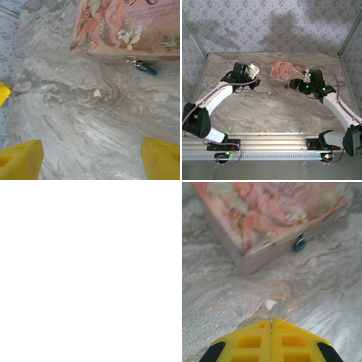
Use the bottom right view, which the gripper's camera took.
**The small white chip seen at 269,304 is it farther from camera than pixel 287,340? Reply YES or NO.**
YES

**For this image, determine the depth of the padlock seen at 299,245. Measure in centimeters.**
28.4

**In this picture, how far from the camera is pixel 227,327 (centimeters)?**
23.9

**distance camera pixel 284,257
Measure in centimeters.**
31.0

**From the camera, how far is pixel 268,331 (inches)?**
2.9

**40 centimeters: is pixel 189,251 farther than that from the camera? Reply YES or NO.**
NO

